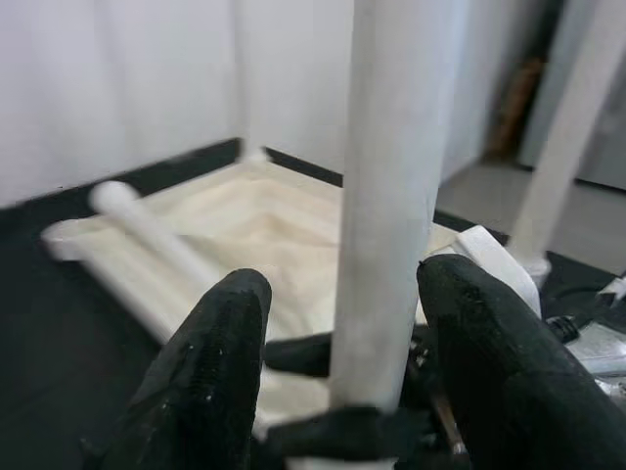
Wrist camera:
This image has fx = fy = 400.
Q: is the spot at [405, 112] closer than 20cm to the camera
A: Yes.
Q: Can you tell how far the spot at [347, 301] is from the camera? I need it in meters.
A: 0.151m.
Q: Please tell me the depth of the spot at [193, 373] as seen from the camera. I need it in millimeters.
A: 62mm.
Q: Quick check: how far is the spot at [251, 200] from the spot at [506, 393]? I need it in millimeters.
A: 578mm.
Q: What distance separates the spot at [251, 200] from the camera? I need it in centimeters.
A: 61.8cm.
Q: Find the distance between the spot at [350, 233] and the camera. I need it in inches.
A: 5.5in.
